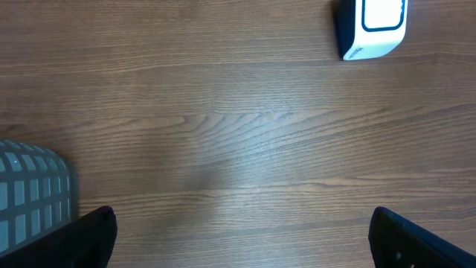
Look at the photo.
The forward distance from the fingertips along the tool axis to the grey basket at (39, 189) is 152 millimeters.
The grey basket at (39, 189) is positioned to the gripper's left.
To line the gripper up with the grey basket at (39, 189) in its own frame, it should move 235 millimeters to the left and 109 millimeters down.
